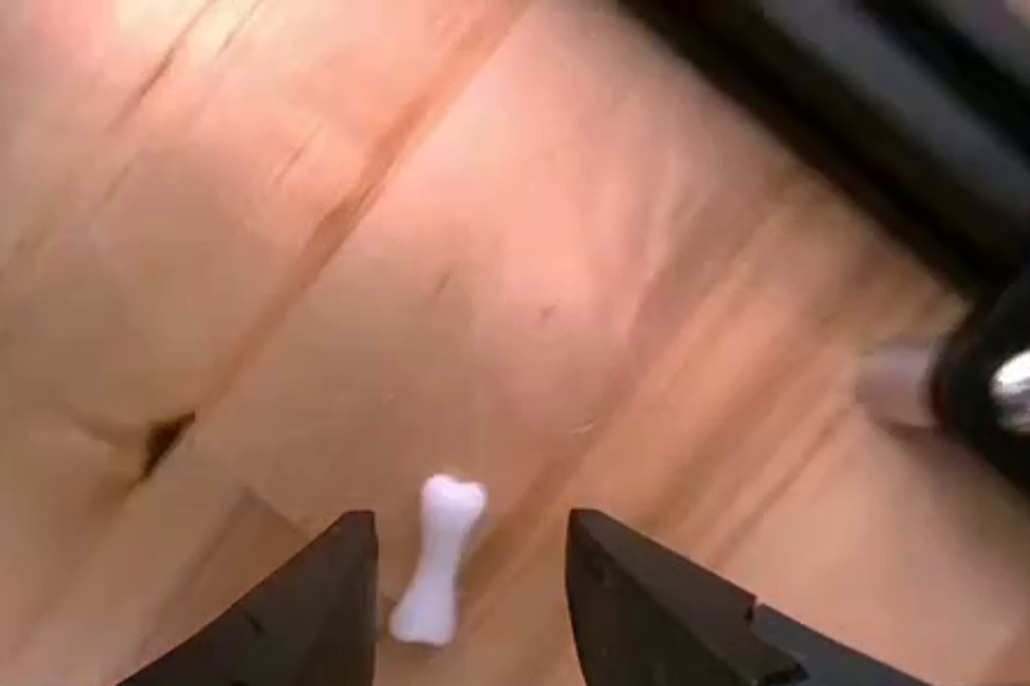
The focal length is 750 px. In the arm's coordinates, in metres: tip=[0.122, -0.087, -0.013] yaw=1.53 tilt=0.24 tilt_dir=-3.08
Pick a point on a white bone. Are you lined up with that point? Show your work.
White bone: at (434, 558)
Spot straight below the gripper: (482, 534)
Offset right in the image ≈ -0.008 m
Offset up in the image ≈ -0.003 m
Image right, in the arm's axes = (cos(yaw), sin(yaw)) = (cos(1.53), sin(1.53)) = (0.041, 0.999)
Image up, in the arm's axes = (-sin(yaw), cos(yaw)) = (-0.999, 0.041)
Move = offset right × image right + offset up × image up = -0.008 × (0.041, 0.999) + (-0.003) × (-0.999, 0.041) = (0.003, -0.008) m
New position = tip + move = (0.122, -0.087) + (0.003, -0.008) = (0.125, -0.095) m
Length of the move = √(0.003² + (-0.008)²) = 0.009 m
Lined up (within 0.02 m)? 0.009 < 0.02, so yes
